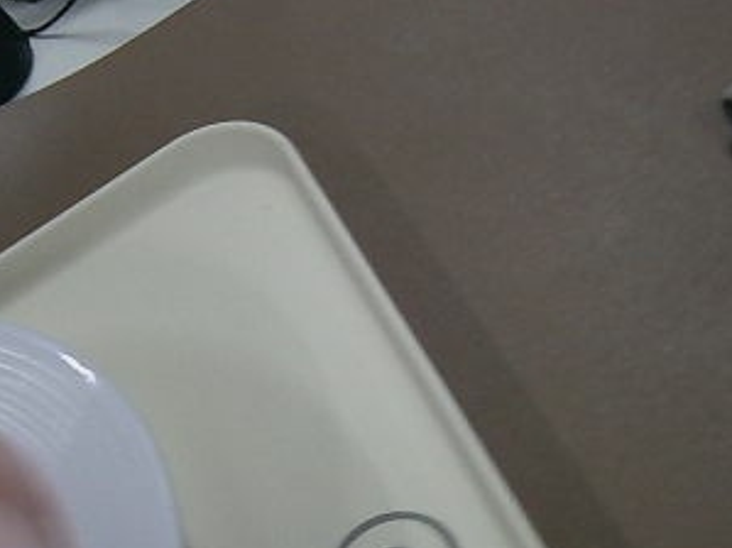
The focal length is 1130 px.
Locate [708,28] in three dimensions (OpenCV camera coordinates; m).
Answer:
(0.102, -0.073, 0.341)

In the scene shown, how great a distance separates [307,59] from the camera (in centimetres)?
40.5

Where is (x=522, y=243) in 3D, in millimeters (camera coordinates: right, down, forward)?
(45, -9, 327)

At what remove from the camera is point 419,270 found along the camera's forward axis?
0.337 m

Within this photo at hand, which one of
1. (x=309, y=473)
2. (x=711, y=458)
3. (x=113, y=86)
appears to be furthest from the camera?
(x=113, y=86)

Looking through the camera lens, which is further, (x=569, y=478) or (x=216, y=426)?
(x=216, y=426)

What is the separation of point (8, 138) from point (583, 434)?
269 millimetres

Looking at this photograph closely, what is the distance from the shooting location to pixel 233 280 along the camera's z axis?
361mm

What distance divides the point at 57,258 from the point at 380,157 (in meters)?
0.119

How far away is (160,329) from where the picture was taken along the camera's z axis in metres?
0.363

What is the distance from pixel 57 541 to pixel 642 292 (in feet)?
0.594

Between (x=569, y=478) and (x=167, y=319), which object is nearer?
(x=569, y=478)

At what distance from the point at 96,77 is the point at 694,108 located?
0.235 m

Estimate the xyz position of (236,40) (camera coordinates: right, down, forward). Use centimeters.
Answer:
(-4.9, -8.7, 42.7)

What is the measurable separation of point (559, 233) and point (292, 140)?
0.351ft

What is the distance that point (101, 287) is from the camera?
383 millimetres

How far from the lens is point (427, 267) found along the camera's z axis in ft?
1.101

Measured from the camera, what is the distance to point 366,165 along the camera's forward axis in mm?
367

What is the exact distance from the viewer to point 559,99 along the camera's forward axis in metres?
0.350

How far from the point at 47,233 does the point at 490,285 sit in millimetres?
162

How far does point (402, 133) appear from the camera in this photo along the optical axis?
36.8 centimetres

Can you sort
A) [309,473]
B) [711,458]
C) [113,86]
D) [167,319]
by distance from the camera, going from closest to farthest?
[711,458] → [309,473] → [167,319] → [113,86]
